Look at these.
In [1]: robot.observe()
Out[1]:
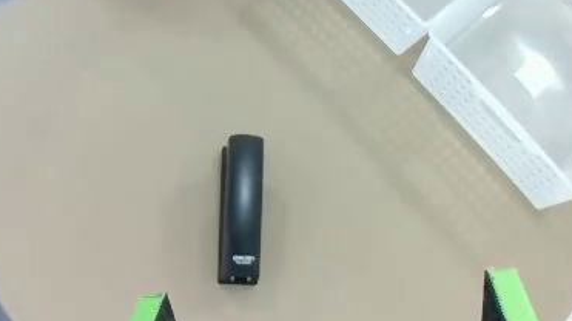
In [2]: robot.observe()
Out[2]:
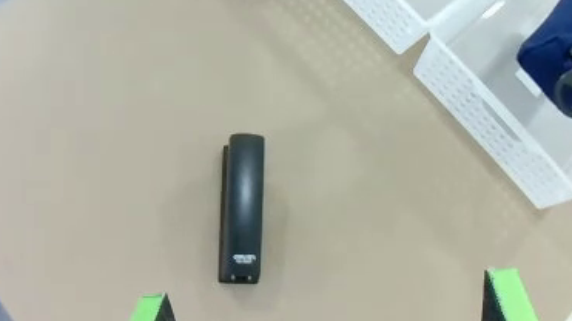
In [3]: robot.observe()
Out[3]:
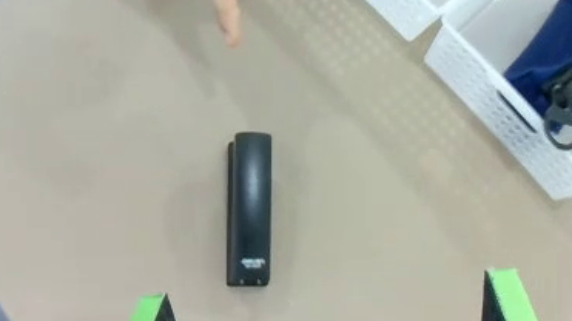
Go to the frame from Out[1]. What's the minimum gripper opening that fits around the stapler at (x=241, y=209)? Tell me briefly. 1.3 in, roughly.
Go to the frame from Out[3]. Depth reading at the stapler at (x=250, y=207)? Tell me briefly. 16.0 in or so.
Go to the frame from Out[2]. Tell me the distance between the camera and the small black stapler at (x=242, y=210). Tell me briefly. Maybe 16.6 in.
